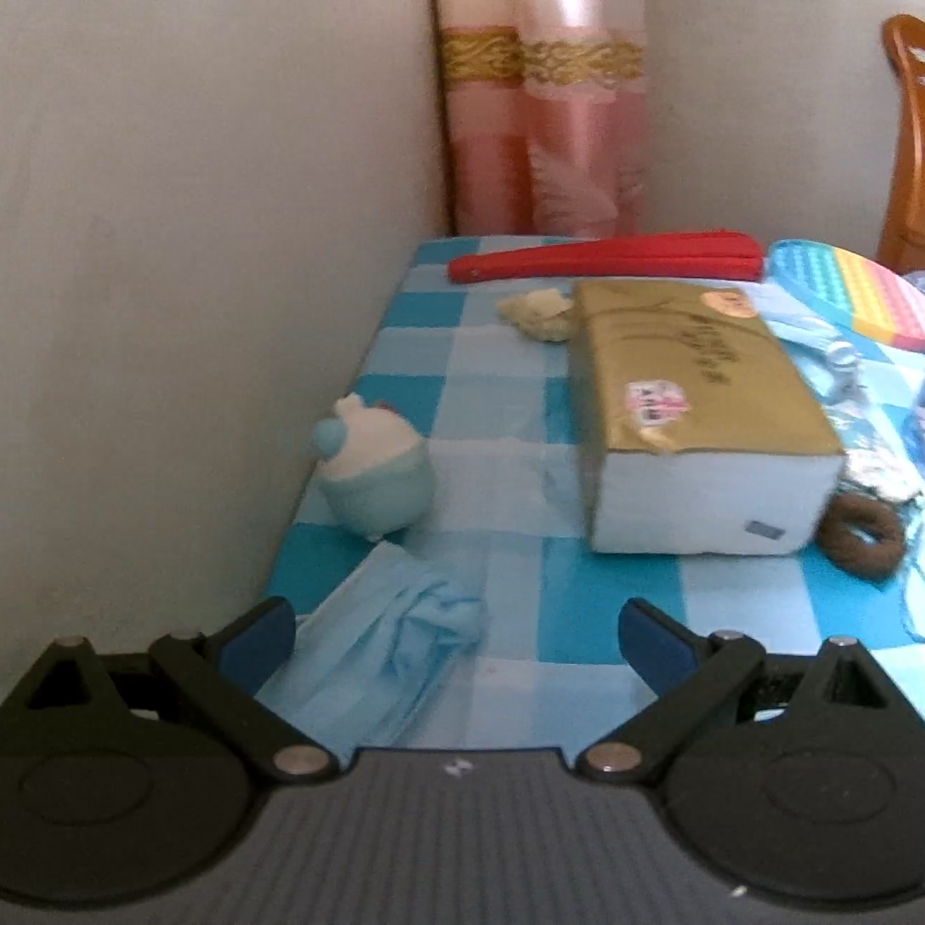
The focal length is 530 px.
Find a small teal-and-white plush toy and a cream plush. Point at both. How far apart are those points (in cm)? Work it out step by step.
Small teal-and-white plush toy: pixel (371, 470), depth ~ 19.2 cm
Cream plush: pixel (535, 314), depth ~ 31.0 cm
Gap across the image ~ 12.4 cm
Depth gap = 31.0 - 19.2 = 11.8 cm
Distance = sqrt(gap across the image**2 + depth gap**2) = sqrt(12.4**2 + 11.8**2) = 17.1 cm
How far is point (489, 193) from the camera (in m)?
0.551
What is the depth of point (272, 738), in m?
0.064
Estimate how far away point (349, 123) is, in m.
0.255
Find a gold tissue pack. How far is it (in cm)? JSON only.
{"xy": [684, 399], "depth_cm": 17.2}
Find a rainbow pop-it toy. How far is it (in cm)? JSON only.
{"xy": [855, 292], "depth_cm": 35.9}
